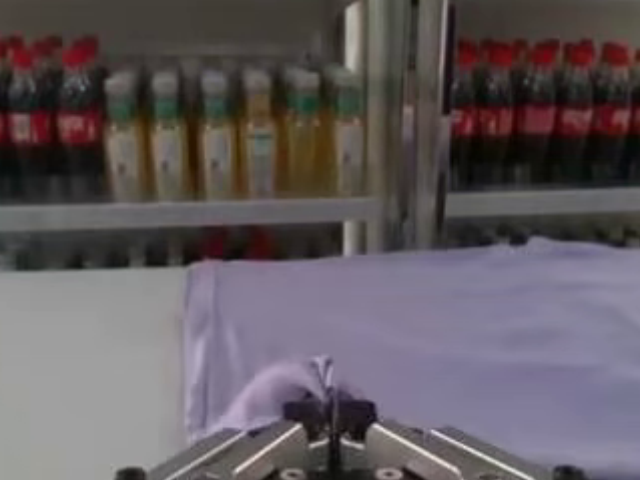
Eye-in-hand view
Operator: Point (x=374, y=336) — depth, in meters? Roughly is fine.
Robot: That's 0.45 m.
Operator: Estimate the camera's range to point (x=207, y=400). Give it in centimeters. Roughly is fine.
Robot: I'd say 36 cm.
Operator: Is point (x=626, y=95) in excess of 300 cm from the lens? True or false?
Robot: false
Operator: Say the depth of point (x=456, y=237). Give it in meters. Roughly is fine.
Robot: Maybe 1.40 m.
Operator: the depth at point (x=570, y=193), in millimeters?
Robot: I'd say 1169 mm.
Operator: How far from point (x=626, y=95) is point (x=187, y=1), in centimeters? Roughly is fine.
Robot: 84 cm or so.
